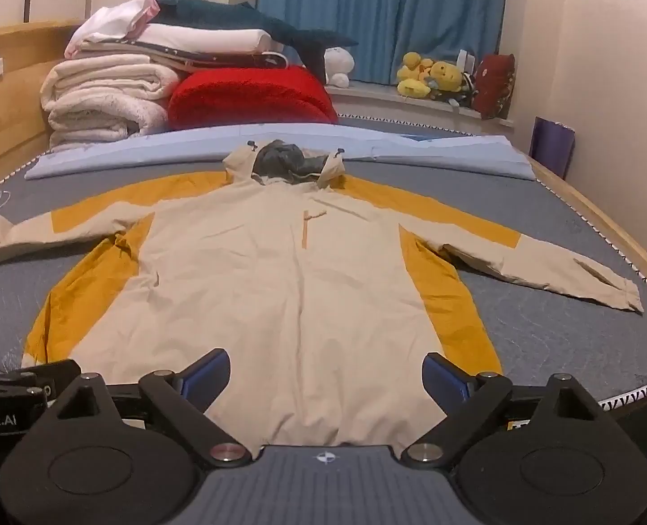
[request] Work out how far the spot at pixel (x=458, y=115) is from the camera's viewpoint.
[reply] 150.6 centimeters
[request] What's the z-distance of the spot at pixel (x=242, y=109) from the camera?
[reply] 100.0 centimeters
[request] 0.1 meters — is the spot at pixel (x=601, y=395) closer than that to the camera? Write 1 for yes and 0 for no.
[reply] 0
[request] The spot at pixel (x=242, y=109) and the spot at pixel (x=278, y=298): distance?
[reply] 81.5 centimeters
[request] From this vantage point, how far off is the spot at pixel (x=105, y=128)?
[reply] 97.0 centimeters
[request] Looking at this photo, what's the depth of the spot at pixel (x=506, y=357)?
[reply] 38.2 centimeters
